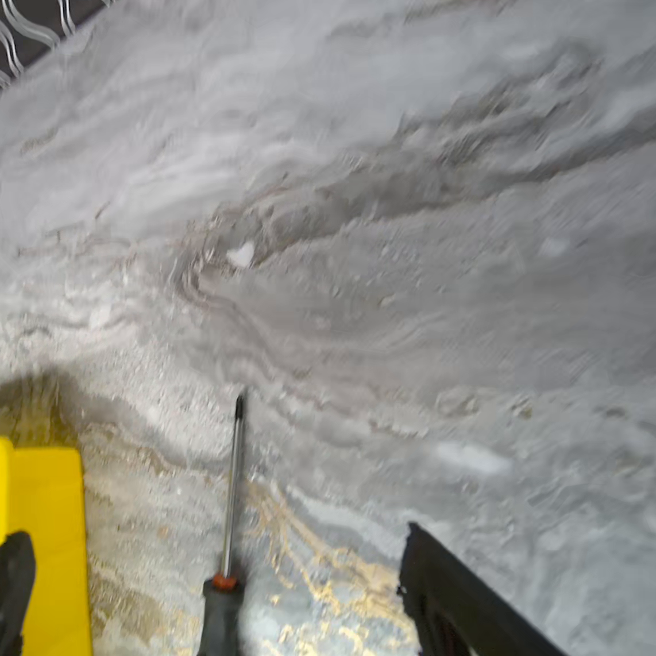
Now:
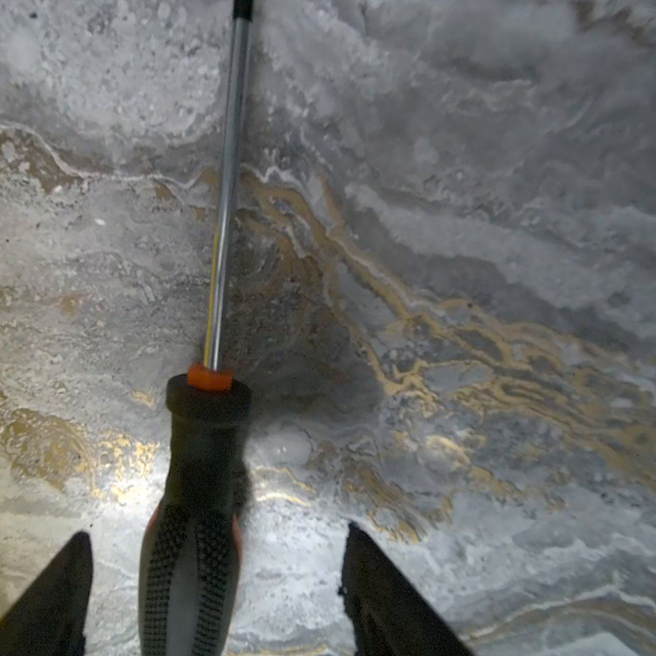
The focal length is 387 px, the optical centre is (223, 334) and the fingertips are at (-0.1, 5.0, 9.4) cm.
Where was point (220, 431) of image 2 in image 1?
[229, 614]
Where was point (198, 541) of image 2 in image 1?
out of view
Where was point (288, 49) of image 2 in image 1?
[259, 425]
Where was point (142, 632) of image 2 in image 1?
out of view
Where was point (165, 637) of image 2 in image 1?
out of view
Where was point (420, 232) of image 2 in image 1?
[321, 512]
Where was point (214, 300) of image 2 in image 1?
[228, 537]
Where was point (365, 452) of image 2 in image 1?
[308, 634]
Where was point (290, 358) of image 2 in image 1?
[266, 573]
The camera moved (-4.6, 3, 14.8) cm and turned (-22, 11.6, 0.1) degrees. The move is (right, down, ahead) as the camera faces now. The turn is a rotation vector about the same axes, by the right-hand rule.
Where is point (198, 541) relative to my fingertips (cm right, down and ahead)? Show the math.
Same point in image 1: out of view, so can't triangulate
Estimated depth ~ 10.8 cm
Right of the camera ~ -0.7 cm
Down from the camera ~ 5.4 cm
Offset = (right, down, depth) - fingertips = (-0.7, 5.4, 10.8) - (-0.1, 5.0, 9.4) = (-0.6, 0.4, 1.4) cm
If I closed now, would that point be between the fingertips? maybe
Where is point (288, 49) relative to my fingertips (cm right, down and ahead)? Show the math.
Same point in image 1: (259, 425)
Lens distortion: small, but non-square pixels can throw off triangulation
Estimated depth ~ 10.7 cm
Right of the camera ~ 1.8 cm
Down from the camera ~ -7.4 cm
Offset = (right, down, depth) - fingertips = (1.8, -7.4, 10.7) - (-0.1, 5.0, 9.4) = (1.9, -12.4, 1.3) cm
If I closed now, would that point be between the fingertips? no
